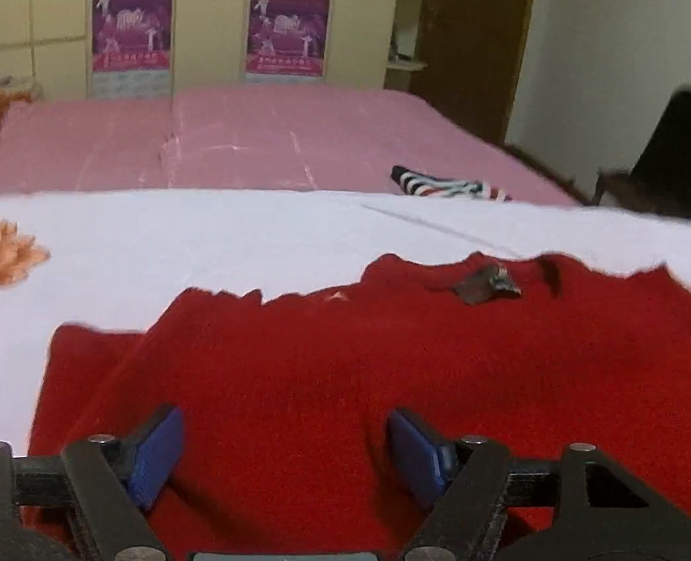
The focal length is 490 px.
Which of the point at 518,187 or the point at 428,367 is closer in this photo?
the point at 428,367

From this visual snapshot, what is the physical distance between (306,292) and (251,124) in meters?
1.08

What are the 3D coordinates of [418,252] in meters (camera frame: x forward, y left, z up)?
(0.287, -0.043, 0.016)

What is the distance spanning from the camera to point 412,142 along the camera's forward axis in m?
1.28

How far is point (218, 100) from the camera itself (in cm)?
146.3

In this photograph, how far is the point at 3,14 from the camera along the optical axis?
5.189 feet

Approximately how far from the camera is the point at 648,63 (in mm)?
2069

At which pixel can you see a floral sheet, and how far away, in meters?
(154, 252), 0.245 meters

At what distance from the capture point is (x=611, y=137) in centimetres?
243.2

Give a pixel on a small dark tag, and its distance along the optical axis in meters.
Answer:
(488, 283), 0.245 meters

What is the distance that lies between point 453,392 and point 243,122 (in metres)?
1.20

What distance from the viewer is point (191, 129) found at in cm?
117.5

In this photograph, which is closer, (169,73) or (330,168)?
(330,168)

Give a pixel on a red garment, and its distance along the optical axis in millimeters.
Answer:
(418, 371), 172 millimeters

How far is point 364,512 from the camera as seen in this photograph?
0.396 ft

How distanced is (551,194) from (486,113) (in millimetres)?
2210

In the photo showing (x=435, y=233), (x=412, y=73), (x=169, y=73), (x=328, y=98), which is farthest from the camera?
(x=412, y=73)

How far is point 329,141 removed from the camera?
1.17m

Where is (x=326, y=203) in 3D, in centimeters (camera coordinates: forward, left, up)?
(32.3, 1.2, 5.0)

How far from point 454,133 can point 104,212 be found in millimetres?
1373
